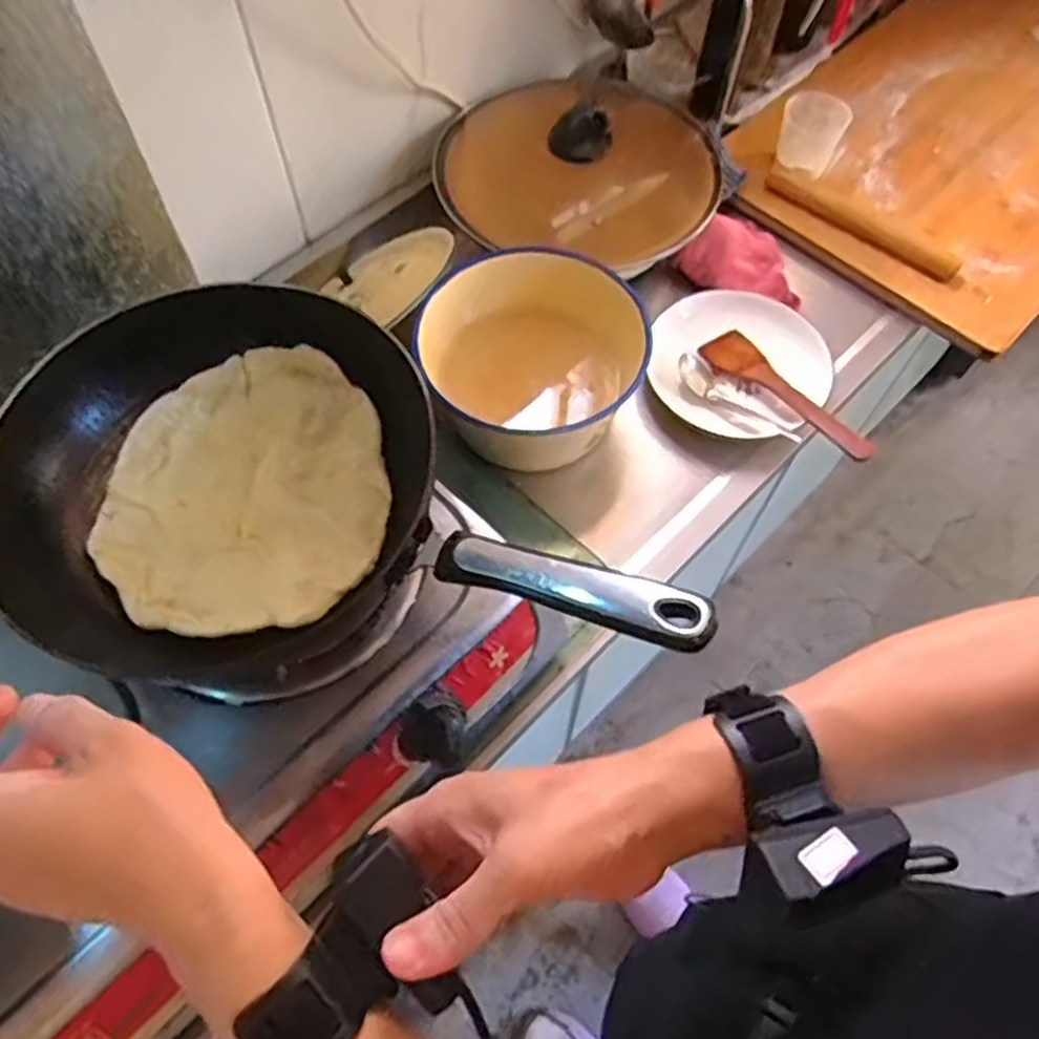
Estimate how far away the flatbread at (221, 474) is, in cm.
62.7
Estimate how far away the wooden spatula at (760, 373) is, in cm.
84.6
